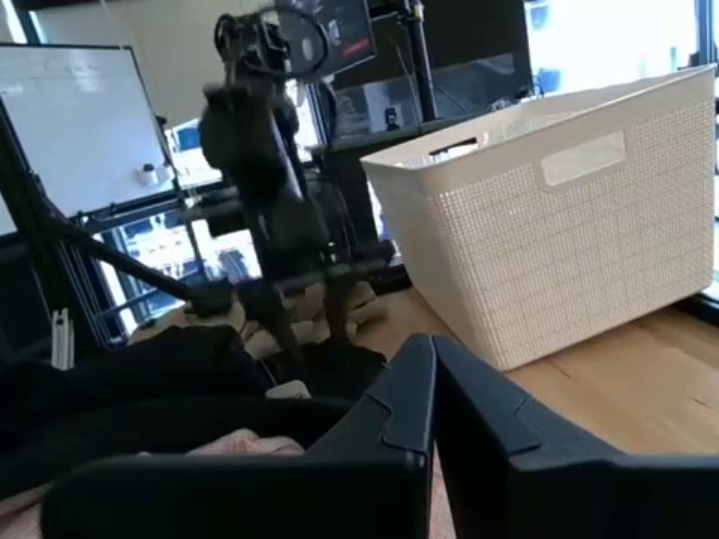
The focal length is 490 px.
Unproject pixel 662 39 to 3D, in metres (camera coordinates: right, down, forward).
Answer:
(2.366, -1.794, 3.636)

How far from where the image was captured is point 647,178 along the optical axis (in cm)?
40.4

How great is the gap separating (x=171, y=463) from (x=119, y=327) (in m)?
0.87

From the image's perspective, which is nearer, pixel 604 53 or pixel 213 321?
pixel 213 321

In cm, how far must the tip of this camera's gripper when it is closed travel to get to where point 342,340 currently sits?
33.0

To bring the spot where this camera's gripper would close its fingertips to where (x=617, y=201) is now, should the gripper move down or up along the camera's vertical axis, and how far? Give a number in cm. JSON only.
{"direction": "up", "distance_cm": 7.8}

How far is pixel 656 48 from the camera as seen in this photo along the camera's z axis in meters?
3.65

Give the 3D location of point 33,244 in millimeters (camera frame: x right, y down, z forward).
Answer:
(-463, -35, 713)

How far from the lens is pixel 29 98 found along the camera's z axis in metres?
2.97

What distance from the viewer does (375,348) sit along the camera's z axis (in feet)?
1.94

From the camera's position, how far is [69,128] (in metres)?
3.14

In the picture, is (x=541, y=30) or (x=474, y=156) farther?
(x=541, y=30)

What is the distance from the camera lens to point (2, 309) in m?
2.66

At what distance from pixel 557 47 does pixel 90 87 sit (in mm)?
3276

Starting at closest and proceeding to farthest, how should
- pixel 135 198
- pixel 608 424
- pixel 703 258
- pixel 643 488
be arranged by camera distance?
pixel 643 488 → pixel 608 424 → pixel 703 258 → pixel 135 198

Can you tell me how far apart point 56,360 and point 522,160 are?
0.68 meters

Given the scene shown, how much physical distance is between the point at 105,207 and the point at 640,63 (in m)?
4.08

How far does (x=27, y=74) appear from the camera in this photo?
116.51 inches

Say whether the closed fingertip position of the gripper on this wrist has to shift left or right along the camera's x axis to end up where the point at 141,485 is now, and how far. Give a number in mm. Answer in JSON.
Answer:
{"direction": "left", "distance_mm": 33}

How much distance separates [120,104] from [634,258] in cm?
364.7

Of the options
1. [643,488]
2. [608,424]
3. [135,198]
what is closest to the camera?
[643,488]

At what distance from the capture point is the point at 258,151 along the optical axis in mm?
372

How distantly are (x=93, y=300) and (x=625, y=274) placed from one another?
2.427ft

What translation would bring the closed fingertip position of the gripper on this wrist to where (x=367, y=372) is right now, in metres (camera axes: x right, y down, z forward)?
(-0.009, 0.069, 0.310)

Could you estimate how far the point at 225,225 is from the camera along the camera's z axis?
3.934 feet

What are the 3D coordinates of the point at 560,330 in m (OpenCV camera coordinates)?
(0.189, 0.057, 0.445)
